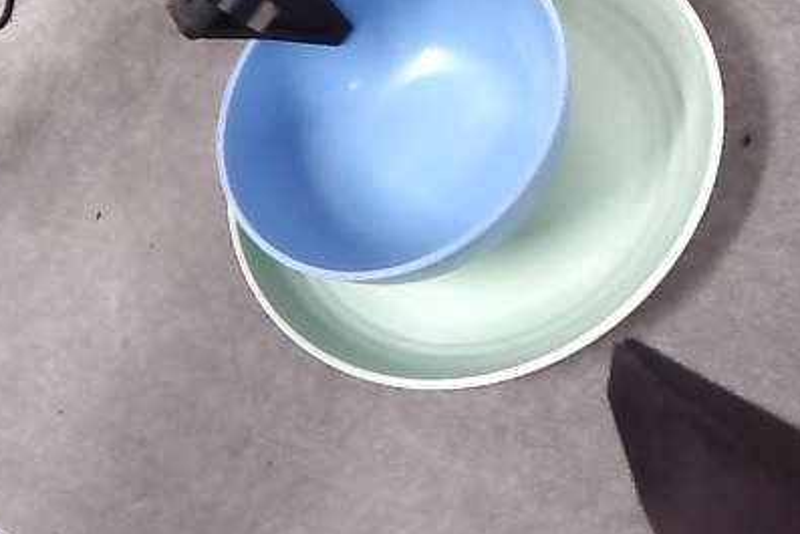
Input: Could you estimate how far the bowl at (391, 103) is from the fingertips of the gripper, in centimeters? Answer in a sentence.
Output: The bowl at (391, 103) is located 28 cm from the end effector's fingertips.
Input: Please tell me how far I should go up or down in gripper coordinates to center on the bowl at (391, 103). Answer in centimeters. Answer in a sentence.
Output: In the end effector's frame, the vertical correction needed to align with the bowl at (391, 103) is 5 cm down.
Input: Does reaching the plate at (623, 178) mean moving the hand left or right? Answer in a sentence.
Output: With respect to the fingers, the plate at (623, 178) is located on the right.
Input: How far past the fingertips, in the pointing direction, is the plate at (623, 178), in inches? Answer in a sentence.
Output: The forward offset of the plate at (623, 178) from the gripper's fingertips along the gripper's pointing direction is 8 in.
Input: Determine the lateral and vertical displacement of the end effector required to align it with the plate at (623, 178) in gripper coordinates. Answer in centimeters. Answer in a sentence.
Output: In the end effector's frame, pointing the fingers straight at the plate at (623, 178) calls for a shift of 13 cm to the right and 6 cm down.
